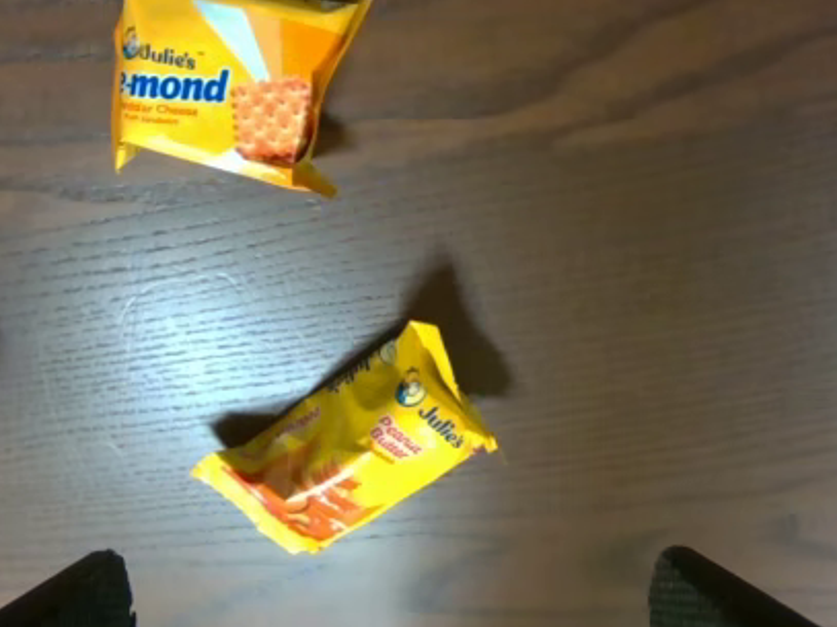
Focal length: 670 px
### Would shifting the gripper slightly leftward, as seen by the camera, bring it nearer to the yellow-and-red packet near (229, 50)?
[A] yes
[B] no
[A] yes

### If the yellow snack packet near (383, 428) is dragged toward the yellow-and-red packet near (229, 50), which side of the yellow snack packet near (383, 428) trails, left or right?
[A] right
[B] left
[A] right

